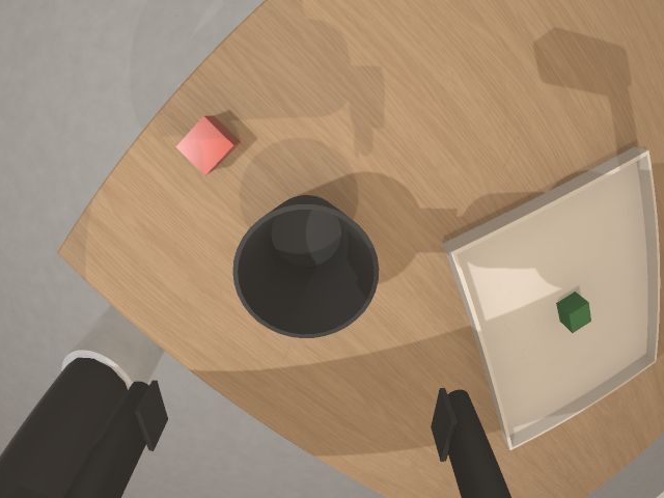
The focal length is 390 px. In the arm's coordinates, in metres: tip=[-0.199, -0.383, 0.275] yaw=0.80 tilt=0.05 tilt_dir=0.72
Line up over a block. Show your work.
Block: at (208, 144)
Going straight down, the gripper lands at: (302, 235)
Error right in the picture ~ -0.064 m
Error up in the picture ~ 0.074 m
Picture right, in the arm's axes = (cos(yaw), sin(yaw)) = (cos(0.80), sin(0.80)) = (0.697, 0.717)
Picture up, in the arm's axes = (-sin(yaw), cos(yaw)) = (-0.717, 0.697)
Move = error right * picture right + error up * picture up = -0.064 * (0.697, 0.717) + 0.074 * (-0.717, 0.697) = (-0.098, 0.006) m
Goal = tip + move = (-0.199, -0.383) + (-0.098, 0.006) = (-0.297, -0.377) m
Distance to move = sqrt((-0.098)**2 + 0.006**2) = 0.098 m
Lined up to begin with (within 0.02 m)? 0.098 >= 0.02, so no
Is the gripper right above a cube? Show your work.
Cube: at (574, 311)
Going straight down, the gripper lands at: (302, 235)
Error right in the picture ~ 0.254 m
Error up in the picture ~ -0.068 m
Picture right, in the arm's axes = (cos(yaw), sin(yaw)) = (cos(0.80), sin(0.80)) = (0.697, 0.717)
Picture up, in the arm's axes = (-sin(yaw), cos(yaw)) = (-0.717, 0.697)
Move = error right * picture right + error up * picture up = 0.254 * (0.697, 0.717) + (-0.068) * (-0.717, 0.697) = (0.226, 0.135) m
Goal = tip + move = (-0.199, -0.383) + (0.226, 0.135) = (0.027, -0.248) m
Distance to move = sqrt(0.226**2 + 0.135**2) = 0.263 m
Lined up (within 0.02 m)? 0.263 >= 0.02, so no
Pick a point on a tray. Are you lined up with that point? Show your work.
Tray: at (549, 268)
Going straight down, the gripper lands at: (302, 235)
Error right in the picture ~ 0.229 m
Error up in the picture ~ -0.032 m
Picture right, in the arm's axes = (cos(yaw), sin(yaw)) = (cos(0.80), sin(0.80)) = (0.697, 0.717)
Picture up, in the arm's axes = (-sin(yaw), cos(yaw)) = (-0.717, 0.697)
Move = error right * picture right + error up * picture up = 0.229 * (0.697, 0.717) + (-0.032) * (-0.717, 0.697) = (0.183, 0.142) m
Goal = tip + move = (-0.199, -0.383) + (0.183, 0.142) = (-0.016, -0.241) m
Distance to move = sqrt(0.183**2 + 0.142**2) = 0.232 m
Lined up (within 0.02 m)? 0.232 >= 0.02, so no
